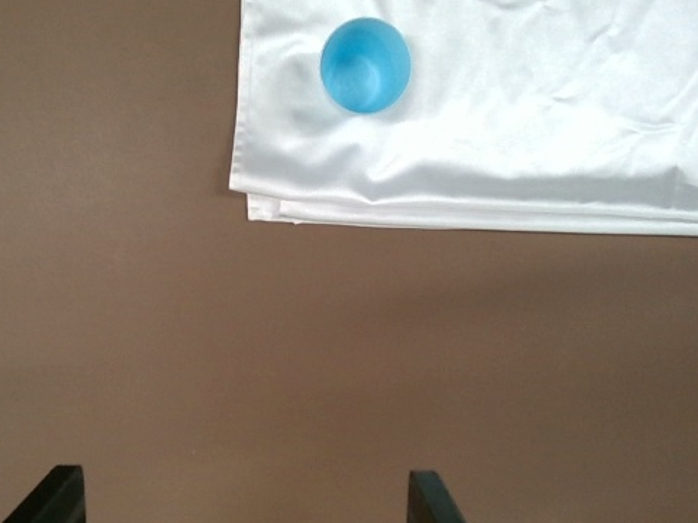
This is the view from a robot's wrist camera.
Q1. open gripper how much for the blue cup in metres?
A1. 0.078

